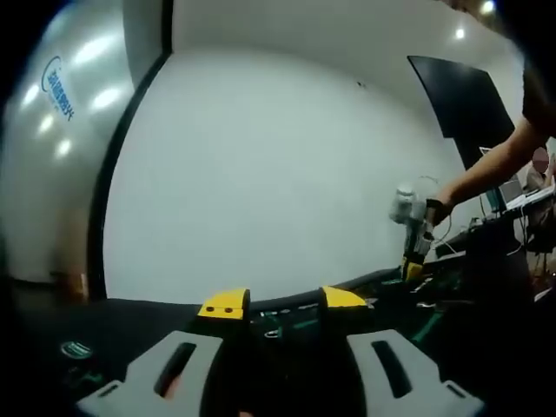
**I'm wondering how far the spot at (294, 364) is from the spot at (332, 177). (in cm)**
83.7 cm

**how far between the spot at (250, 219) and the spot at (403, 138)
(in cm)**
152.8 cm

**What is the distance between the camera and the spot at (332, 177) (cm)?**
86.9 cm

